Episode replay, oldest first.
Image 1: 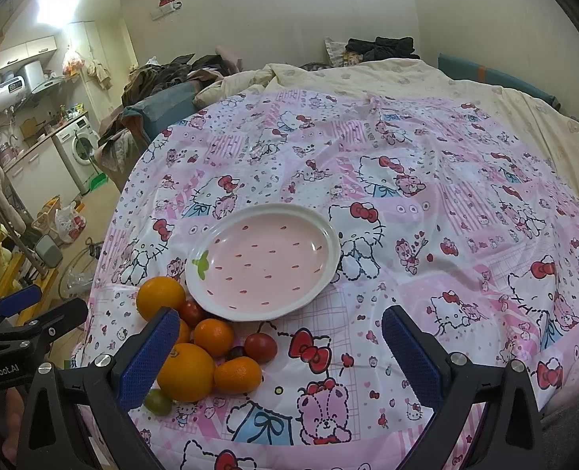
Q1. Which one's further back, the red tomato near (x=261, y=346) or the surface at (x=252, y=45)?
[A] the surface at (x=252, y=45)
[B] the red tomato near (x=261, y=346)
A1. A

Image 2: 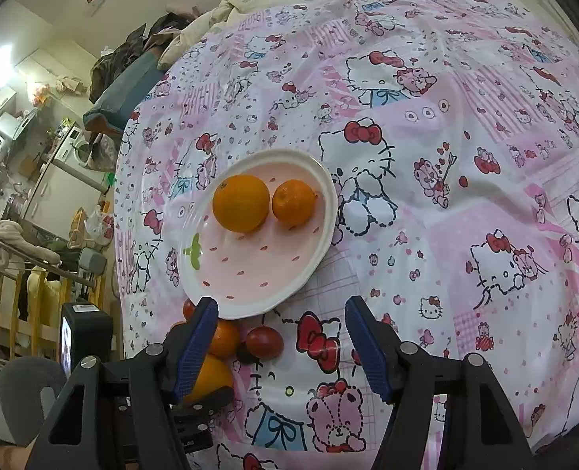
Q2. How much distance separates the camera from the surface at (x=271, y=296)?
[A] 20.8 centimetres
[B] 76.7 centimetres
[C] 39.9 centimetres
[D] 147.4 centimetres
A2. A

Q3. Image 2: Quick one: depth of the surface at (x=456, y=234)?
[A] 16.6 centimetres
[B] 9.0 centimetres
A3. A

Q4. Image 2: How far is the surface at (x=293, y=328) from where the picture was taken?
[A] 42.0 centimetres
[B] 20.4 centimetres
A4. B

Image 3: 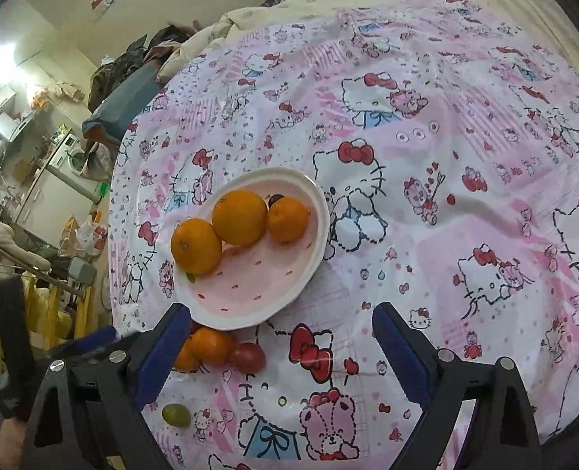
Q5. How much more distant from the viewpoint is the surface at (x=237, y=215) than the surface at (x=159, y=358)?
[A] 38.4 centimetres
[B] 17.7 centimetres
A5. B

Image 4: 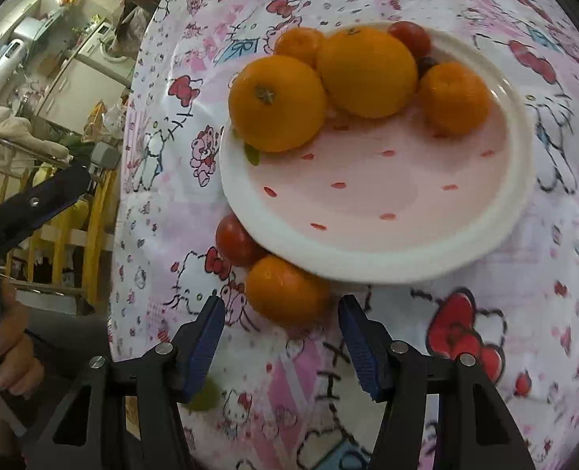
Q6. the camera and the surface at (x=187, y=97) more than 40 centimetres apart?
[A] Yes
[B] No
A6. B

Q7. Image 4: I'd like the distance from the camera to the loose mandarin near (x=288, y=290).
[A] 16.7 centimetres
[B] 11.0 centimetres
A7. B

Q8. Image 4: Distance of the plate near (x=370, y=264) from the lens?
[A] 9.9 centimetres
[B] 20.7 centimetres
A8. A

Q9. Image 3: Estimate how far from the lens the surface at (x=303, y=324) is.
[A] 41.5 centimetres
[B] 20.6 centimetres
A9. B

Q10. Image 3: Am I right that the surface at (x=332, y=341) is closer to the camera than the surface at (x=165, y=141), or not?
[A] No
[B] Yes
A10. B

